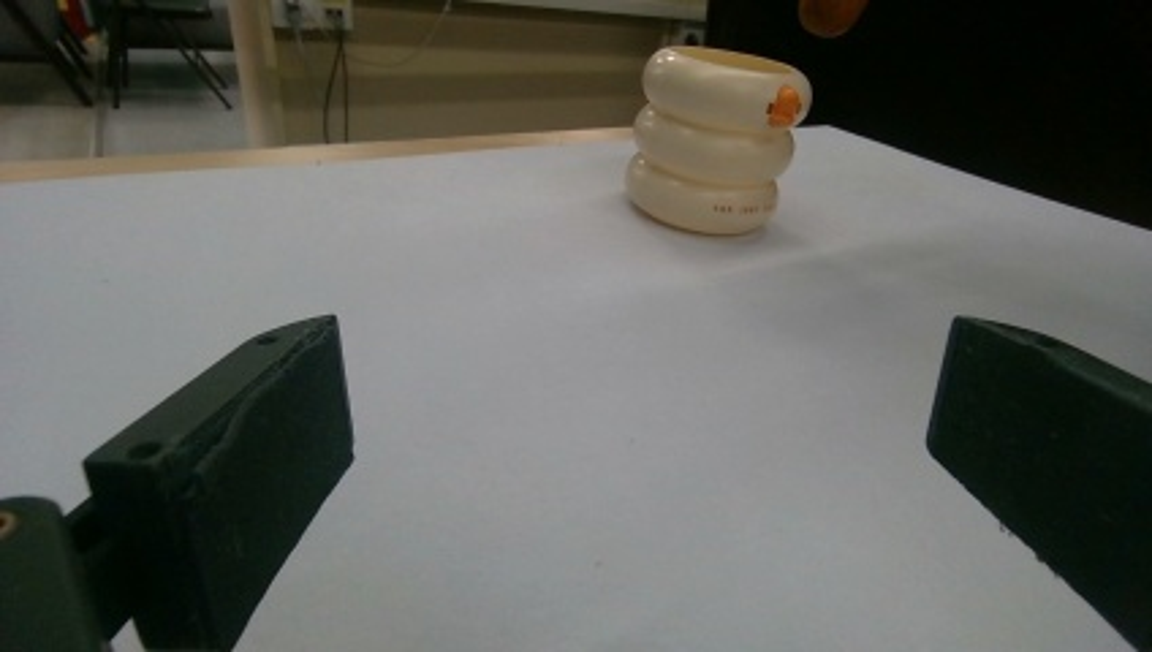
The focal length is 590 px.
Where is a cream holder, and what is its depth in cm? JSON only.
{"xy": [705, 156], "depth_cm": 34.5}
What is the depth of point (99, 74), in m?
2.90
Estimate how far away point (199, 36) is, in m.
2.69
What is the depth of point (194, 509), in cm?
5.7
